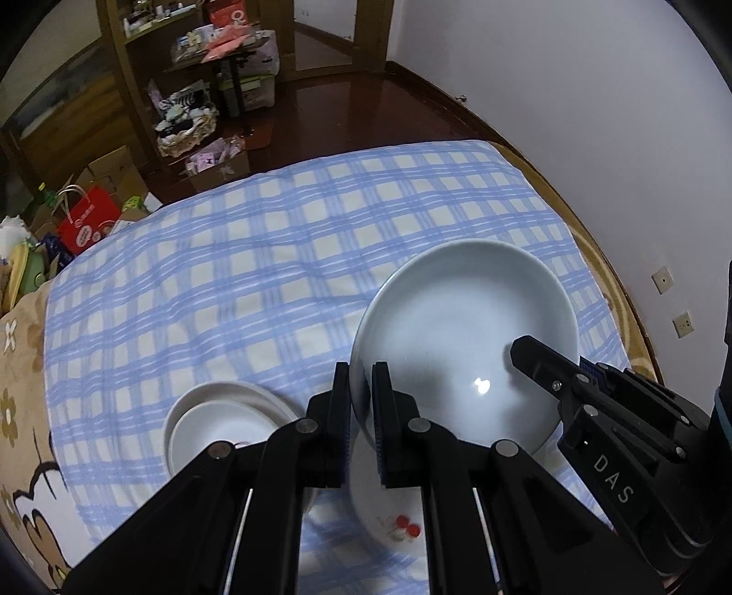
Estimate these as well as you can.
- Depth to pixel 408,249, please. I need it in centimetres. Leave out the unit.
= 32.2
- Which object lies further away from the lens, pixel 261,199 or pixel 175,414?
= pixel 261,199
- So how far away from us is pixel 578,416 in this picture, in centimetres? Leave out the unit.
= 7.2
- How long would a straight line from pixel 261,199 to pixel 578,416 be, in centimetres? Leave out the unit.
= 38.3
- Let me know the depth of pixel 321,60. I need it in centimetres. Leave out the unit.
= 136.8
